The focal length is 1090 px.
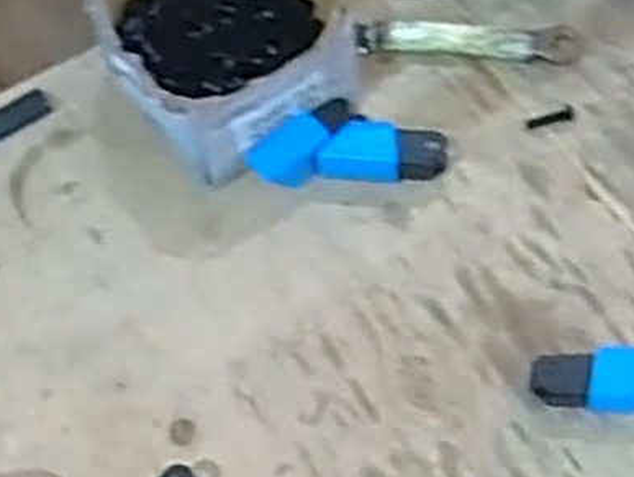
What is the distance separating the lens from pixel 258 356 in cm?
70.1

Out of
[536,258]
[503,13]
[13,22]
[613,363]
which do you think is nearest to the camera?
[613,363]

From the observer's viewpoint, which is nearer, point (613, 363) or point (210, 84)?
point (613, 363)

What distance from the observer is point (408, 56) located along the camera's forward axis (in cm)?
82.4

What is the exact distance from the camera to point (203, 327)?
71.6 cm

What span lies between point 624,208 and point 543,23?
174mm

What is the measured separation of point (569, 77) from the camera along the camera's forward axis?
2.662 feet

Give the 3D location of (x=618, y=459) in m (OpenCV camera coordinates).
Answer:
(0.183, 0.134, 0.643)

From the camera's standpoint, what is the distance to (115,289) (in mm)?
746

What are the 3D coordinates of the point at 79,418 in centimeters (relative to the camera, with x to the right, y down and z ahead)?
(-15.1, 11.5, 69.6)

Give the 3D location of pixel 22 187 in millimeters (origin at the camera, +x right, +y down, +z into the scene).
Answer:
(-210, -35, 799)

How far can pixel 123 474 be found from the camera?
672 millimetres

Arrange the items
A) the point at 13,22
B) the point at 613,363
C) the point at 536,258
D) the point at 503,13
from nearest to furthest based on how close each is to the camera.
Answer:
the point at 613,363 → the point at 536,258 → the point at 503,13 → the point at 13,22

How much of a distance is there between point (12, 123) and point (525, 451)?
17.55 inches

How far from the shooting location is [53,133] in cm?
81.9

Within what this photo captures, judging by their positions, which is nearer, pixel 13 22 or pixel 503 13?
pixel 503 13

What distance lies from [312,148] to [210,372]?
0.173 m

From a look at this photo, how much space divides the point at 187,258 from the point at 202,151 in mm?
73

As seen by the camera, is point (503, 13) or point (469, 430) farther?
point (503, 13)

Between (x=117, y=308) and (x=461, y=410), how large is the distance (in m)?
0.240

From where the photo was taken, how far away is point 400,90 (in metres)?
0.813

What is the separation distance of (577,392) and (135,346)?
0.286 m

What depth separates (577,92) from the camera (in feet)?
2.631
